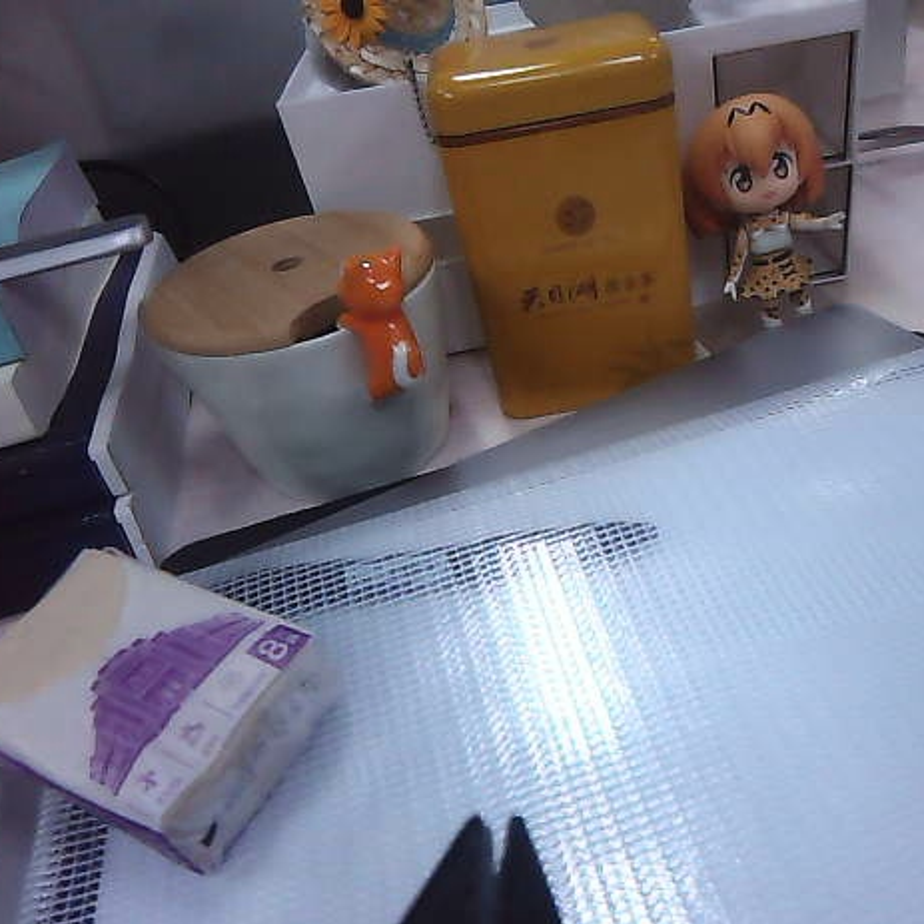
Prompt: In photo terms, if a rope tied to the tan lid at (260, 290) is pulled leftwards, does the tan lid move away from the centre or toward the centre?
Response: Away from the centre.

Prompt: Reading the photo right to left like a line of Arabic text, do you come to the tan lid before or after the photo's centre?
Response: After.

